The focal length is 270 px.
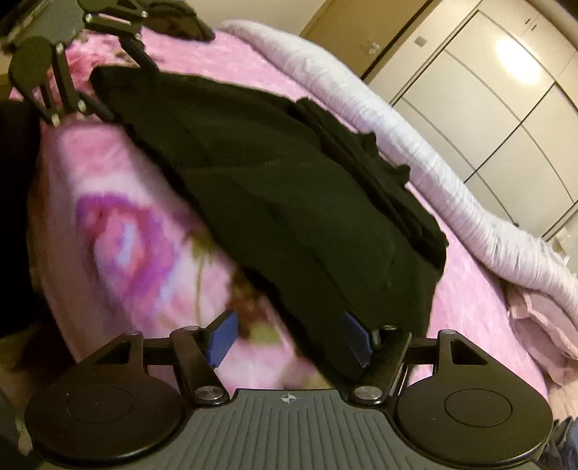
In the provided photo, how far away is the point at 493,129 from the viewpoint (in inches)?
60.40

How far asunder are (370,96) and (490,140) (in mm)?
1681

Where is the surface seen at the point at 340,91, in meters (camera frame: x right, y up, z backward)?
(0.195, 0.539, -0.766)

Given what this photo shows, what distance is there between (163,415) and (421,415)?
2.23 inches

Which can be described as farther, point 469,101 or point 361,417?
point 469,101

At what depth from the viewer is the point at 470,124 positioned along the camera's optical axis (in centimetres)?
164.1

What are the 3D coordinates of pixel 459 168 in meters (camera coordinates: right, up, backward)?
(1.476, 0.717, -1.819)

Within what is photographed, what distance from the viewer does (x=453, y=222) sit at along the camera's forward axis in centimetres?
72.4

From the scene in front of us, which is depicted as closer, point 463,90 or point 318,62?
point 318,62

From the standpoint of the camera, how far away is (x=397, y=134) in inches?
28.89

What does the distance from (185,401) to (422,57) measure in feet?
8.691

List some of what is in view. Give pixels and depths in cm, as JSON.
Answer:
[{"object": "pale lilac striped rolled quilt", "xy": [415, 152], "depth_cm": 72.5}]

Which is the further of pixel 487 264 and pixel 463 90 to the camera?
pixel 463 90

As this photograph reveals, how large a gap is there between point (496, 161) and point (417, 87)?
91.4 cm

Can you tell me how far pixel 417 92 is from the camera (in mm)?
1794

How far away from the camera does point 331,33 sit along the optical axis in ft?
6.374

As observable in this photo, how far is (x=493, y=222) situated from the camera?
27.67 inches

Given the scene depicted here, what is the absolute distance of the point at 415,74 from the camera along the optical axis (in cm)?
173.8
